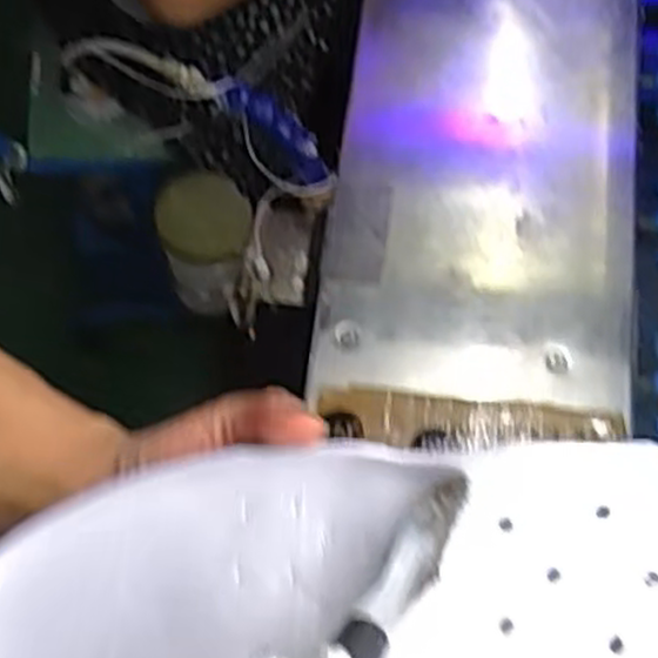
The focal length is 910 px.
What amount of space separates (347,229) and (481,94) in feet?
0.539

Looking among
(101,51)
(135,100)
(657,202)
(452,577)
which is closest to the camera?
(452,577)

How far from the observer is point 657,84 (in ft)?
2.566

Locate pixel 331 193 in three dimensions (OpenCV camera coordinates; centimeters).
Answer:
(0.3, -10.1, 68.4)

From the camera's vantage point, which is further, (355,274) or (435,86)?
(435,86)

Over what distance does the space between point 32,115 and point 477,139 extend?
1.701 ft

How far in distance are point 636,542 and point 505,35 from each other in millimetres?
604

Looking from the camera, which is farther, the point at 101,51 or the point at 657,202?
the point at 657,202

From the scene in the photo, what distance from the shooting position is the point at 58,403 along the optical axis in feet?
1.168

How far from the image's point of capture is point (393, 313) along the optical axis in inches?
26.92

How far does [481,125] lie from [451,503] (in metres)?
0.515

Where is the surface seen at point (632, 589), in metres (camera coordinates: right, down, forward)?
(0.089, 0.077, 0.262)

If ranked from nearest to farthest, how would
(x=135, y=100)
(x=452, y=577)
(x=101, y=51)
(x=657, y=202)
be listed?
1. (x=452, y=577)
2. (x=101, y=51)
3. (x=657, y=202)
4. (x=135, y=100)

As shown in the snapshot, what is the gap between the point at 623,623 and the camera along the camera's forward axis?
0.258 metres

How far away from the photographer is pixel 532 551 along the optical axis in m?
0.272

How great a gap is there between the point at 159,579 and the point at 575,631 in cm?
13.2

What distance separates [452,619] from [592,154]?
0.514m

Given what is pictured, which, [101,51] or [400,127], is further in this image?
[400,127]

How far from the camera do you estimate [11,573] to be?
0.969 ft

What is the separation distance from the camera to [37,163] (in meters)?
0.982

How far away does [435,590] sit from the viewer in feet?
0.901

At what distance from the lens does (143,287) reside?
49.97 inches

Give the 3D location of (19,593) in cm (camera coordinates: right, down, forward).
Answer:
(-9.8, 8.4, 29.4)
